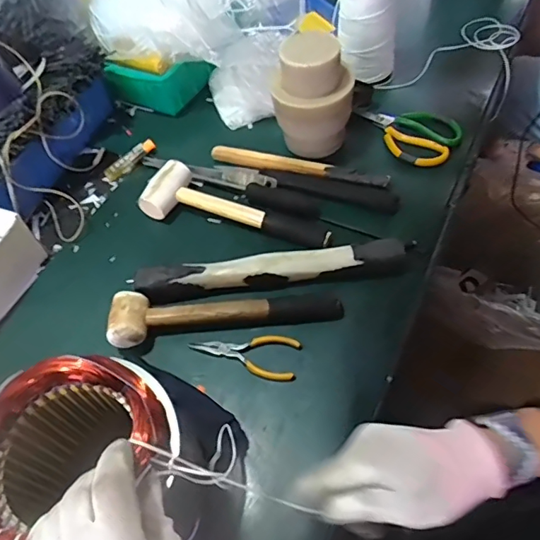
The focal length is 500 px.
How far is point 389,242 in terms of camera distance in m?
0.591

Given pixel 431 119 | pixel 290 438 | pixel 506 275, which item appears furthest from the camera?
pixel 506 275

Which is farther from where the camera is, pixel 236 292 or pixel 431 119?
pixel 431 119

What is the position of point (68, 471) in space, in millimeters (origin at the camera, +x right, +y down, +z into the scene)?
(-159, 159, 393)

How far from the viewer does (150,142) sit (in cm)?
76.0

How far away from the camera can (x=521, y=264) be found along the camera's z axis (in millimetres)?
1244

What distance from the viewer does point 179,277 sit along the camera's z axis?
0.594 metres

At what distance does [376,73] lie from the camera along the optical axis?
0.831 m

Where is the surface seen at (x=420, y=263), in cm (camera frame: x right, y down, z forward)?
(18.2, -0.7, 60.5)

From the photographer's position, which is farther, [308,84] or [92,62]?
[92,62]

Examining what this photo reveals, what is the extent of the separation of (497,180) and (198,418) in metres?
0.960

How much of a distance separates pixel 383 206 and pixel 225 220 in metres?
0.213

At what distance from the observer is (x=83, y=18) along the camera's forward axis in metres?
0.787

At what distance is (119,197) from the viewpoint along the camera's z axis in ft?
2.419

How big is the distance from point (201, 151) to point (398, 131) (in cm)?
30.1

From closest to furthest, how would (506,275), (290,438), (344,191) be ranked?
(290,438)
(344,191)
(506,275)

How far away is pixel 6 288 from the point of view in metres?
0.618

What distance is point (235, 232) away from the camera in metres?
0.672

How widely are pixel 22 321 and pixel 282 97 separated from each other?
1.477 ft

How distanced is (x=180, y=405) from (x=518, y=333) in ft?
2.188

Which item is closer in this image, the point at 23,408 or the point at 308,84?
the point at 23,408

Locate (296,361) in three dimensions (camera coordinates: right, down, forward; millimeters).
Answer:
(29, 101, 551)

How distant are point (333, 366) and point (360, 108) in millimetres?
431
